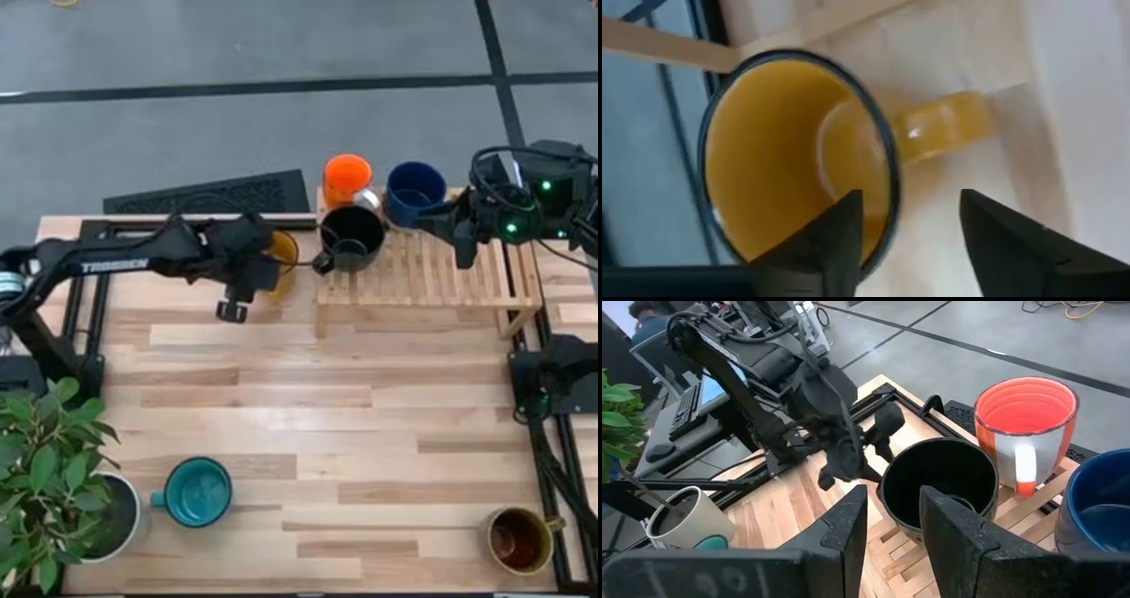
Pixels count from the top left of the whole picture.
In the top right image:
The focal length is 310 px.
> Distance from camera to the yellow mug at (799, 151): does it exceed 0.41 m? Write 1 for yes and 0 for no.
0
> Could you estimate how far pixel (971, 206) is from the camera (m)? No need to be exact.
Maybe 0.09 m.
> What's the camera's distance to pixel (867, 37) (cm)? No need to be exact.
It's about 24 cm away.
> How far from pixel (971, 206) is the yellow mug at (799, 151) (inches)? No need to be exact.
About 6 in apart.
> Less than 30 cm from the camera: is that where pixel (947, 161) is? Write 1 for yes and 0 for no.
1
